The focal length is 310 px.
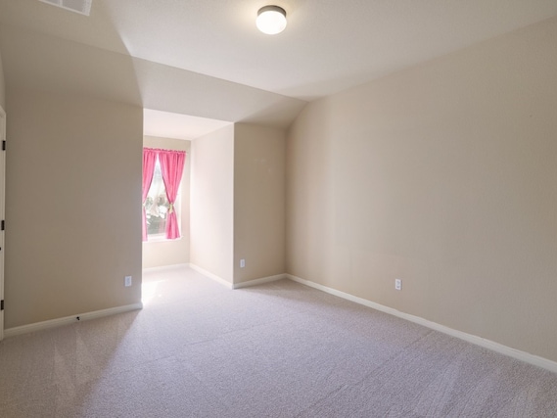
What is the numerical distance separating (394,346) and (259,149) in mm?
3124

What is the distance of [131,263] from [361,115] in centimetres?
325

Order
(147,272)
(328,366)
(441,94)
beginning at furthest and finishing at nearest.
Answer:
(147,272)
(441,94)
(328,366)

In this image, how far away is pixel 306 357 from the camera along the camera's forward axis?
2569 millimetres

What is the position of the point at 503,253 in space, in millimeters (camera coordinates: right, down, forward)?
(1928, 377, 2654)

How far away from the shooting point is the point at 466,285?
288 cm

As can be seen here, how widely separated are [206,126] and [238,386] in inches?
141

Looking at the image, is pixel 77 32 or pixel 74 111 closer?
pixel 77 32

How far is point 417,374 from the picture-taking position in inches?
91.7

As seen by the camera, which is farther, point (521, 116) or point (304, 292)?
point (304, 292)

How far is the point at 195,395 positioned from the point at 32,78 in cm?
313

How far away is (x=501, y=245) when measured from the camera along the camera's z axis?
2664 mm

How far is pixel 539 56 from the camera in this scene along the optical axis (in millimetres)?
2441

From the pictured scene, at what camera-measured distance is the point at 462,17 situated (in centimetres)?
235

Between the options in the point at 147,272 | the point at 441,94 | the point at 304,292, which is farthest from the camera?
the point at 147,272

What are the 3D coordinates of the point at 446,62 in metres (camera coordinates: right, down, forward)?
(1.61, -1.41, 2.97)

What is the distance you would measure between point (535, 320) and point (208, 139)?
462 cm

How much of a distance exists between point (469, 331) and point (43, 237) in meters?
4.20

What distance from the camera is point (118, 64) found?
3.00 m

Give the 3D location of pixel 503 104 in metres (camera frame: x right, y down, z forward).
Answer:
(1.91, -0.89, 2.63)

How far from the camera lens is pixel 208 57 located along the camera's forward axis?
3003 mm

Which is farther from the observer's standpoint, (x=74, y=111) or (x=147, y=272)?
(x=147, y=272)

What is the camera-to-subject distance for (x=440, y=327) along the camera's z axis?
3.07 m
